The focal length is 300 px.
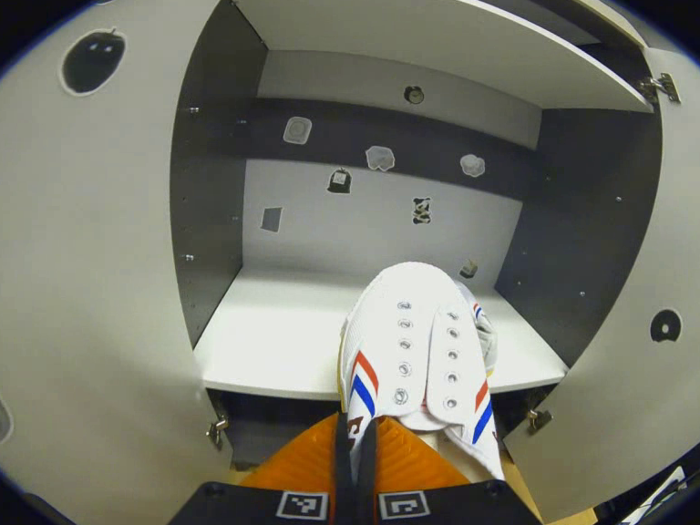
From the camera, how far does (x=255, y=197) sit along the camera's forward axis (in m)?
0.44

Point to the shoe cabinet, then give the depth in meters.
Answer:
(398,221), 0.484 meters

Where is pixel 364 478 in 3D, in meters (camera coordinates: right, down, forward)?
(0.005, 0.085, 0.076)

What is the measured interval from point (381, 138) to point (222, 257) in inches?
12.25

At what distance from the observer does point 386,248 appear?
0.51 m

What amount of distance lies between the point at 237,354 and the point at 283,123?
14.69 inches

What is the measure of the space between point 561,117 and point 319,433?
60.2 centimetres

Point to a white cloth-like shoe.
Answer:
(417,348)

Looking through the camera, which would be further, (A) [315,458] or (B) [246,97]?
(B) [246,97]

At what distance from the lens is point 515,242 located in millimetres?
511

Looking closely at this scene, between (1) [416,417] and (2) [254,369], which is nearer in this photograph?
(1) [416,417]

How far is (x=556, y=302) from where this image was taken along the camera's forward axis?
1.254ft

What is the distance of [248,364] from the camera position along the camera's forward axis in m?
0.29

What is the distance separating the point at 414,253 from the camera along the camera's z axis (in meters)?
0.52

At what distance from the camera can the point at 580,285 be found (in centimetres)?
33.5

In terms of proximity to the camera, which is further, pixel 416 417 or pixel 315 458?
pixel 416 417

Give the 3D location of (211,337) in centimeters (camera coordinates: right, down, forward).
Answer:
(-17.0, 10.3, 31.9)

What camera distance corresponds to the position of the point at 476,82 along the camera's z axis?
0.37 meters

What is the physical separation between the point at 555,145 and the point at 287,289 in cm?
55.1
